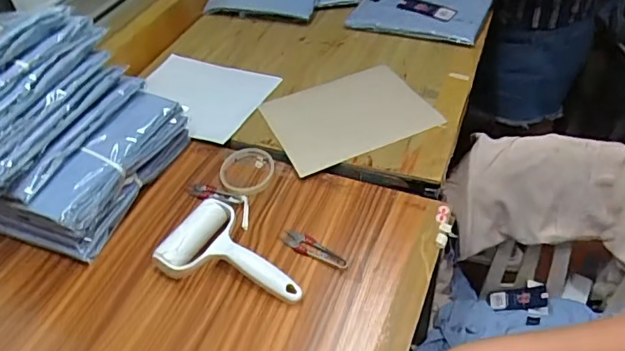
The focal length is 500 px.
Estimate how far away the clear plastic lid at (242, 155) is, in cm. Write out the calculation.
Edges: (219, 171), (274, 171)
True size ≈ 8.4 cm
Size in pixels = 274 - 219 = 55 px
Depth = focal length · true size / size in pixels = 500 · 8.4 / 55 = 76.4 cm
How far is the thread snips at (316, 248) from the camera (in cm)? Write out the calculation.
Edges: (283, 235), (347, 263)
True size ≈ 9.2 cm
Size in pixels = √((347 - 283)² + (263 - 235)²) = 70 px
Depth = focal length · true size / size in pixels = 500 · 9.2 / 70 = 65.7 cm
